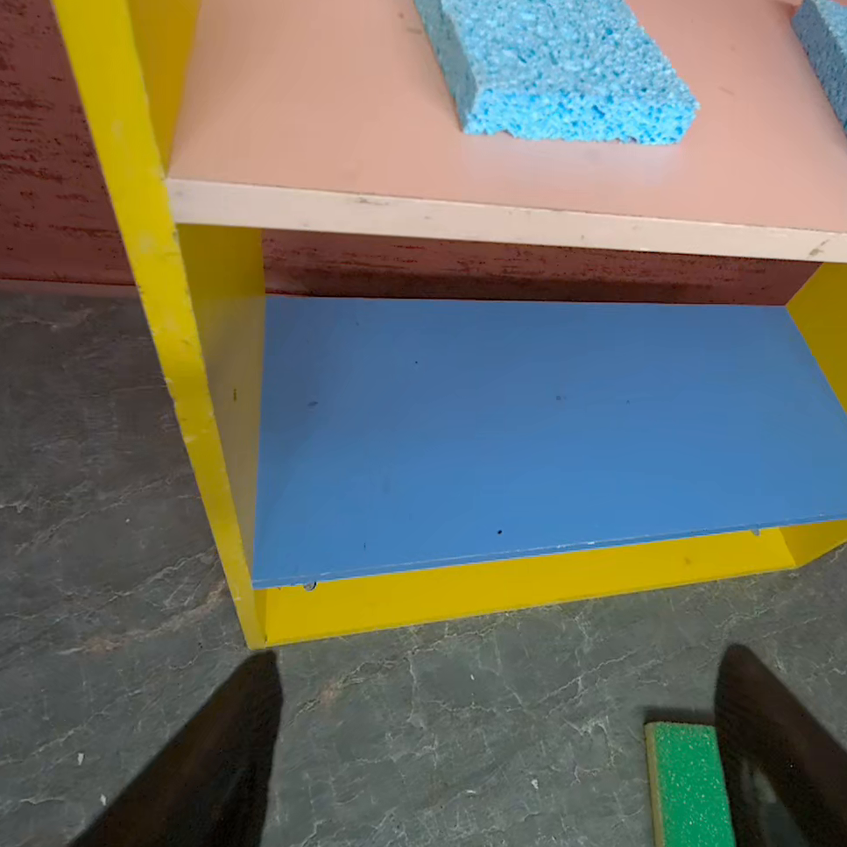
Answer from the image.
Is the light blue sponge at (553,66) most distant from the right or left edge of the photo?
Left
Measuring sideways from the light blue sponge, which edge of the frame, right or left, could a ruler reach only in the longest distance?
Left
